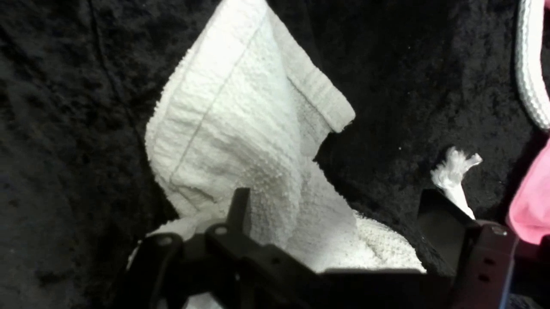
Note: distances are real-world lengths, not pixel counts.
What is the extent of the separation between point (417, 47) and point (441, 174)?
81 millimetres

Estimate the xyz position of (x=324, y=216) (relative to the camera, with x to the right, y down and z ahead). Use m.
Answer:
(0.026, 0.032, 0.170)

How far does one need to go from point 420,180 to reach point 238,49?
143mm

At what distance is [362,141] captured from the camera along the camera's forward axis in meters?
0.189

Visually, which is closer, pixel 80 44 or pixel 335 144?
pixel 80 44

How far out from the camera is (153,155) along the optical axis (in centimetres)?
14.6

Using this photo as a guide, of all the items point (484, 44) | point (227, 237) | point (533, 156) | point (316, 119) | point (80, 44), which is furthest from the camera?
point (533, 156)

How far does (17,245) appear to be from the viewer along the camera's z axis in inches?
5.86

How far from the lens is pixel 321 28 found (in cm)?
17.0

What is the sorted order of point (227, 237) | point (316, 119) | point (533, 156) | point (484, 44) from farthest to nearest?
point (533, 156)
point (484, 44)
point (316, 119)
point (227, 237)

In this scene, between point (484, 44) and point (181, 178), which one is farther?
point (484, 44)

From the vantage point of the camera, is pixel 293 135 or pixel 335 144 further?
pixel 335 144

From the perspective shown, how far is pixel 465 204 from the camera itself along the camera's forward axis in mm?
206

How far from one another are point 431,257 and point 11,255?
0.244 m

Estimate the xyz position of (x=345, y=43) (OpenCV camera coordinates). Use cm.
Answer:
(3.8, -6.3, 17.5)

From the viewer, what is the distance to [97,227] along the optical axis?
16.0 cm

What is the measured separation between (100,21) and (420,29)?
0.555ft

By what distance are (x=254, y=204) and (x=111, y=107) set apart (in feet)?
0.272

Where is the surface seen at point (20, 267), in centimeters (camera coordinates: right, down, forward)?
(-12.3, 5.3, 15.1)

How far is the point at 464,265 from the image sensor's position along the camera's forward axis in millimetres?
89

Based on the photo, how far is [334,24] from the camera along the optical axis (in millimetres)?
171

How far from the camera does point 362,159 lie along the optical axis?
191mm
